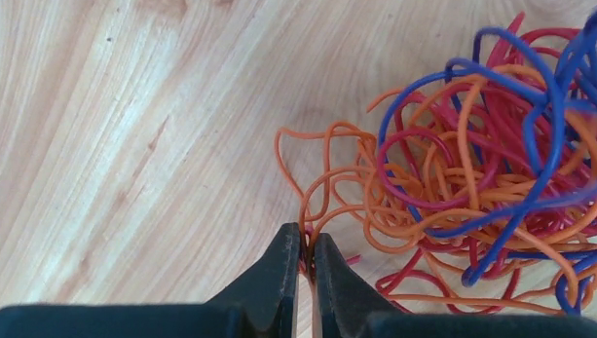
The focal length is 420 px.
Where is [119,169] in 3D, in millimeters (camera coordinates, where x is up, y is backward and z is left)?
(0, -213, 90)

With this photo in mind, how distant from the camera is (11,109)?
0.226m

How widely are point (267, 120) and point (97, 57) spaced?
88 millimetres

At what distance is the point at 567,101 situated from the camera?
4.32 inches

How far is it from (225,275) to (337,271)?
12.3 centimetres

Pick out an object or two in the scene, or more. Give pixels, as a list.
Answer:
- cables (514, 169)

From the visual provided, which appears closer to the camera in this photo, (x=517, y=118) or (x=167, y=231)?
(x=517, y=118)

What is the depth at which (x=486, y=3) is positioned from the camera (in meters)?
0.141

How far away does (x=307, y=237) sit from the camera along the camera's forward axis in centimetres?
14.2

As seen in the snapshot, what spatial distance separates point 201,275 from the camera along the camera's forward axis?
21.6cm

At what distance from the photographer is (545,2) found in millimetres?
135

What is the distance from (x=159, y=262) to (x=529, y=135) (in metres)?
0.185

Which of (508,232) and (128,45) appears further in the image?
(128,45)

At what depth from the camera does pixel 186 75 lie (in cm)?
18.6

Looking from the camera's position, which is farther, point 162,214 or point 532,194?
point 162,214

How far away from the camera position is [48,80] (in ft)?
0.695

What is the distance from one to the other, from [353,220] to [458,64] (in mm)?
75

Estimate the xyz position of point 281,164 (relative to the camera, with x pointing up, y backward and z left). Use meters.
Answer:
(0.002, -0.181, 0.007)
